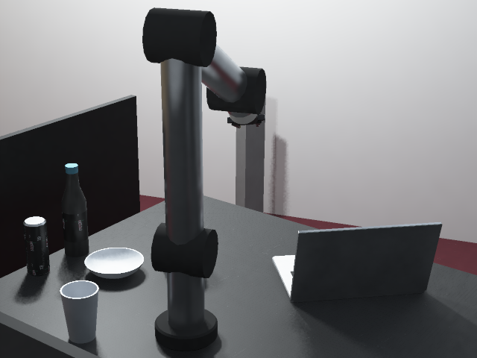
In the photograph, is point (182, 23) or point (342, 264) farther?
point (342, 264)

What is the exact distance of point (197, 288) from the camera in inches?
69.05

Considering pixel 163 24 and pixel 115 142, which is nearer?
pixel 163 24

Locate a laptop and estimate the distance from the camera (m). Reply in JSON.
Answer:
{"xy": [359, 262], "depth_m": 1.912}

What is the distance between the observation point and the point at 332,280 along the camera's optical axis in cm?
193.3

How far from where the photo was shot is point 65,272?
81.99 inches

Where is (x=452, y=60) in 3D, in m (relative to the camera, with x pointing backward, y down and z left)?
(-3.919, -0.533, -0.961)

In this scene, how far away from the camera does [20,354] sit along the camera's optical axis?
3.929 feet

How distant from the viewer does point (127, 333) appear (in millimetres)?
1828

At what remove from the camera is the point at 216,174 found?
4.51 meters

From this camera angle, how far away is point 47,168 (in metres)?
2.37

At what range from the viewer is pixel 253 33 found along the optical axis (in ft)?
13.73

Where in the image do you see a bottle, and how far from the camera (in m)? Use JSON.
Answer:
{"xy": [74, 215], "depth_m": 2.118}

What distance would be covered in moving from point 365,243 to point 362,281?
112mm

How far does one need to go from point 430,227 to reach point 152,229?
0.78 m

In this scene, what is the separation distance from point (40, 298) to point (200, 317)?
409 mm

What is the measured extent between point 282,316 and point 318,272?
12.4cm

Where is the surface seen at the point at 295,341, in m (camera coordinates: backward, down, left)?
(-1.807, 0.335, -0.118)

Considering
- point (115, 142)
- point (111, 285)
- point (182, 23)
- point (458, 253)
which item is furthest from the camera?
point (458, 253)
